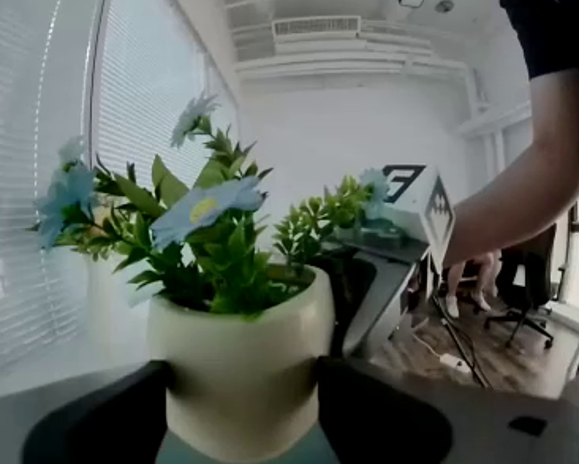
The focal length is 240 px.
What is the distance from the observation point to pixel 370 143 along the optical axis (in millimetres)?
2995

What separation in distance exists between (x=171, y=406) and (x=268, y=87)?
11.782 feet

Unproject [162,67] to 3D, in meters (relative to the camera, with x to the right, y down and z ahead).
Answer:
(-0.587, -0.832, 0.941)

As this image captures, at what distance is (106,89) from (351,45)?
287.8 cm

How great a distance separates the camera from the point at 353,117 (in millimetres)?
3003

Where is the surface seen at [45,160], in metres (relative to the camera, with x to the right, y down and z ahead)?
(-0.574, -0.188, 0.380)

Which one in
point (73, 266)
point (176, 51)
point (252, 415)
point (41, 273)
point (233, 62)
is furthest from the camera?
point (233, 62)

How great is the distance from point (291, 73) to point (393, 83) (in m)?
1.381

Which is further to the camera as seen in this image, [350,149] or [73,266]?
[350,149]

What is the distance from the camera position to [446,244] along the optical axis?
0.208 meters

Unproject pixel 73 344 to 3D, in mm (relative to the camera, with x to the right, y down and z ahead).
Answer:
(-487, 259, 371)

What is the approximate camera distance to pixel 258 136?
9.831 feet

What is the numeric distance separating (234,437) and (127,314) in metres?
0.507

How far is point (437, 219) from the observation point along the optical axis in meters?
0.194

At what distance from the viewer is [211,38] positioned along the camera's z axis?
1703mm

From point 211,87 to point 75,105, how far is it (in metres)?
1.497

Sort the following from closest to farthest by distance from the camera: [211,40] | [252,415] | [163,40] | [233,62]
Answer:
[252,415] → [163,40] → [211,40] → [233,62]

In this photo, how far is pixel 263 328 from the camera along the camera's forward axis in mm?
82

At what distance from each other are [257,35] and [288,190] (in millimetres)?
2125

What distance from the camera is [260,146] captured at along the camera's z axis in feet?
9.833

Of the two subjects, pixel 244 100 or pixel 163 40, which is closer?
pixel 163 40

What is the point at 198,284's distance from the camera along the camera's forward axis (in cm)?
9.8

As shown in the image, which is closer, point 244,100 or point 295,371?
point 295,371
